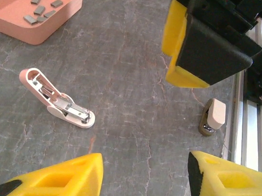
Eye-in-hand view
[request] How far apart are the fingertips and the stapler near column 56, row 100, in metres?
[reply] I estimate 0.21 m.
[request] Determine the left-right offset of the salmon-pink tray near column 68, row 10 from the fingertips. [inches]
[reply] Best guess: 6 in left.
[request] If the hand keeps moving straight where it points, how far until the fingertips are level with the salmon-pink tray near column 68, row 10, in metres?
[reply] That'd be 0.34 m.
